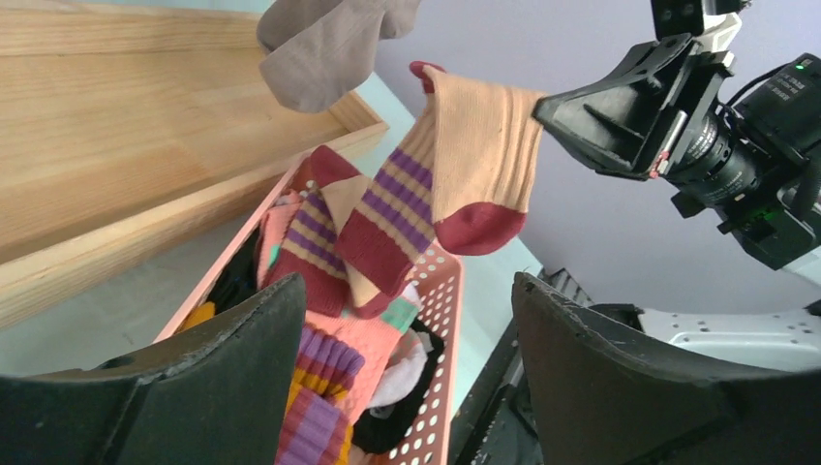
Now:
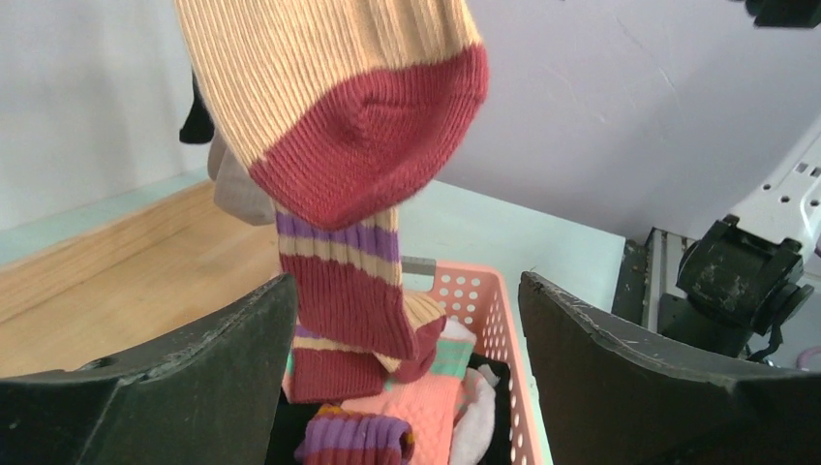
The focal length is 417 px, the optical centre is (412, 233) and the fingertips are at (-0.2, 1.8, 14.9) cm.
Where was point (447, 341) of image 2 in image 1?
[404, 300]
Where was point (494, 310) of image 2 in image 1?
[444, 289]
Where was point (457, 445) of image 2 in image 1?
[384, 385]
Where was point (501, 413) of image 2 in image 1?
[425, 376]
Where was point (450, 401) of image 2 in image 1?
[389, 349]
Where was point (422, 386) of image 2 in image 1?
[371, 326]
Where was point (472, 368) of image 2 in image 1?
[414, 330]
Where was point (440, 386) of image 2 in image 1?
[384, 332]
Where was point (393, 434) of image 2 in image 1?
[355, 365]
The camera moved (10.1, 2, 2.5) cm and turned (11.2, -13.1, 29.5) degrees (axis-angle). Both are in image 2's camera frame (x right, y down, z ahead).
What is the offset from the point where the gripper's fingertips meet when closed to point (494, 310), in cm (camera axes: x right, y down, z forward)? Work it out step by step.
Same point in image 1: (444, 289)
Lens distortion: small
With the camera's turn undone = (444, 289) rotated by (-11.2, 13.1, -29.5) degrees = (591, 326)
Shift in x = 591 - 494 = 97 px
Pixels from centre = 591 - 412 = 179 px
Depth = (focal length * move right - pixels from centre * move ahead) / shift = (417 * 10.1 - 179 * 2.5) / 97 = (4211.7 - 447.5) / 97 = 3764.2 / 97 = 38.8 cm
Right of the camera = (x - centre x) * depth / focal length = (494 - 412) * 38.8 / 417 = 7.6 cm
Down from the camera = (y - centre y) * depth / focal length = (310 - 233) * 38.8 / 417 = 7.2 cm
Offset = (right, down, depth) - fingertips = (7.6, 7.2, 38.8) - (-0.2, 1.8, 14.9) = (7.8, 5.4, 23.9) cm
If I closed now, would that point be between the fingertips? no
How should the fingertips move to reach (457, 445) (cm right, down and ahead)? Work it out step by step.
Same point in image 1: (384, 385)
Lens distortion: small
With the camera's turn undone = (384, 385) rotated by (-11.2, 13.1, -29.5) degrees = (590, 457)
Shift in x = 590 - 457 = 133 px
Pixels from centre = 590 - 412 = 178 px
Depth = (focal length * move right - pixels from centre * move ahead) / shift = (417 * 10.1 - 178 * 2.5) / 133 = (4211.7 - 445) / 133 = 3766.7 / 133 = 28.3 cm
Right of the camera = (x - centre x) * depth / focal length = (457 - 412) * 28.3 / 417 = 3.1 cm
Down from the camera = (y - centre y) * depth / focal length = (445 - 233) * 28.3 / 417 = 14.4 cm
Offset = (right, down, depth) - fingertips = (3.1, 14.4, 28.3) - (-0.2, 1.8, 14.9) = (3.3, 12.6, 13.4) cm
If I closed now, would that point be between the fingertips? no
